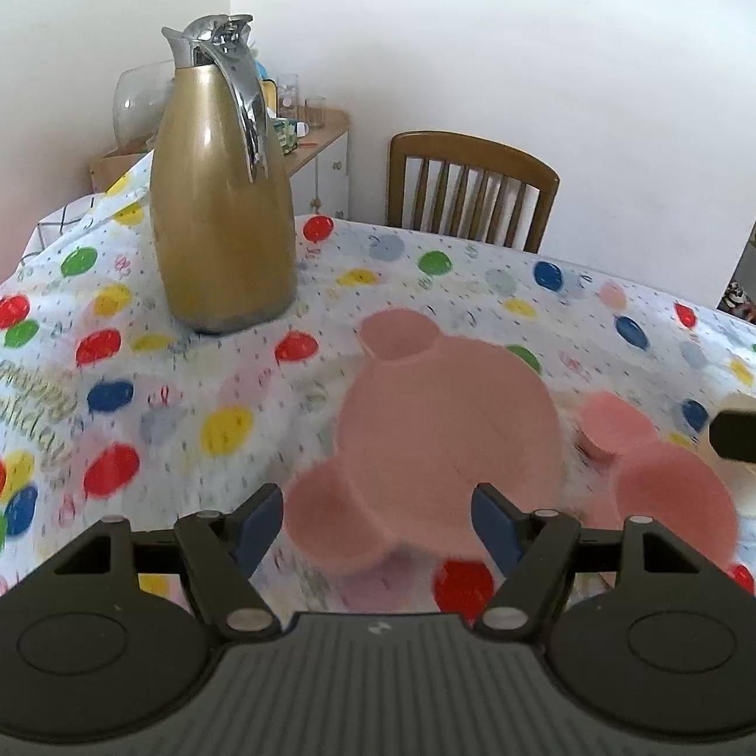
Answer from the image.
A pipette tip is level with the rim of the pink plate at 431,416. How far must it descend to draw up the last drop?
Approximately 25 mm.
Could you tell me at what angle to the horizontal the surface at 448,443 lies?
Approximately 1 degree.
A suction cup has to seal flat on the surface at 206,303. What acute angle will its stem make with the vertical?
Approximately 81 degrees.
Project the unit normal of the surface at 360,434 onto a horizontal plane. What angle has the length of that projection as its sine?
Approximately 32 degrees.
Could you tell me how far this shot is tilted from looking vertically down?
Approximately 45 degrees.
